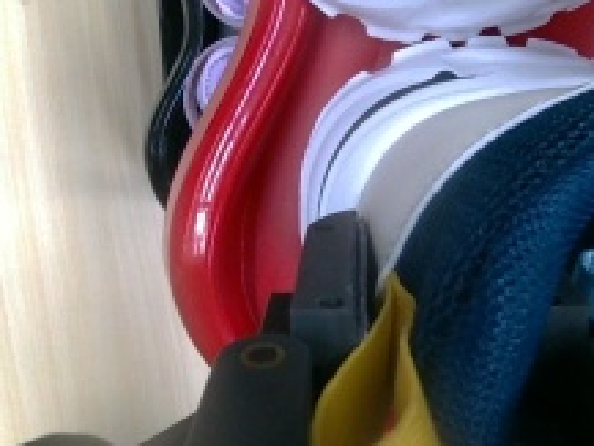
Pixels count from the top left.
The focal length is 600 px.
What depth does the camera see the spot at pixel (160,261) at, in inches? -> roughly 19.0 in
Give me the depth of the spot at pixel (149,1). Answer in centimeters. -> roughly 43.6 cm
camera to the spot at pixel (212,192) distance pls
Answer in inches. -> roughly 6.5 in
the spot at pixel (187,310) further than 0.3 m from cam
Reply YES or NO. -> NO
